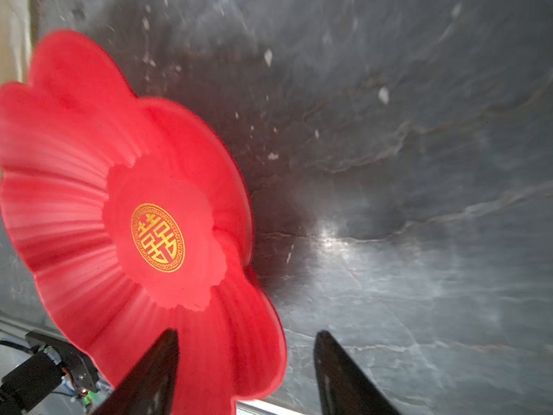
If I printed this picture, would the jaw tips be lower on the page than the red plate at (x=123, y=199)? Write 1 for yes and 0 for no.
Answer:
1
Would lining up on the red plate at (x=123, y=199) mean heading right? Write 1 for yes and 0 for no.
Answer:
0
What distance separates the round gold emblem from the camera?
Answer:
197mm
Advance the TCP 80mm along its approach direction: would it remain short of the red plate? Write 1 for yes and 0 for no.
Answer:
1
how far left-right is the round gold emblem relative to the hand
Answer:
75mm left
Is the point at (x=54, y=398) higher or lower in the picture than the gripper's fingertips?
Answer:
lower
